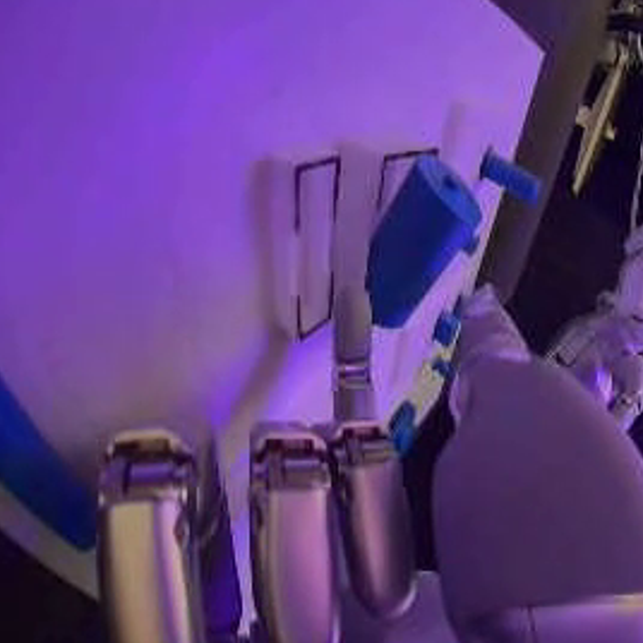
- Can the camera see the block right now?
- Yes
- what is distance of point (178, 375) to the camera
(Unit: m) Use a full sentence.
- In this image, the depth of point (178, 375) is roughly 0.10m.
